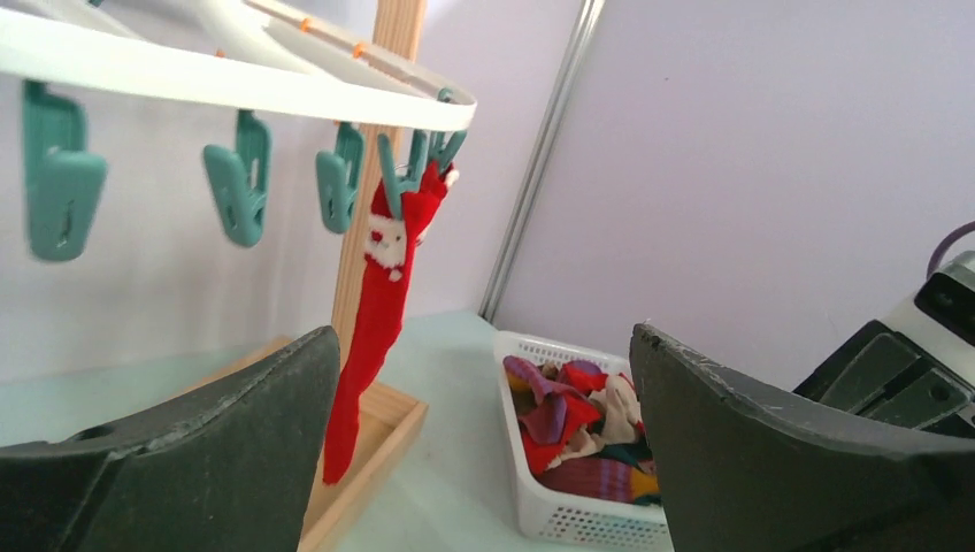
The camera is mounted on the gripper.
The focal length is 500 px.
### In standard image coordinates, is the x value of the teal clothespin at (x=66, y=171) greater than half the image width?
no

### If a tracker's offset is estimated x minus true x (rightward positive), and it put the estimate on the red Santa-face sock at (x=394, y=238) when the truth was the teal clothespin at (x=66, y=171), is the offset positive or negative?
positive

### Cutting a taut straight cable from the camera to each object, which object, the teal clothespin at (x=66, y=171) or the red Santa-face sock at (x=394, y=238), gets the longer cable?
the red Santa-face sock

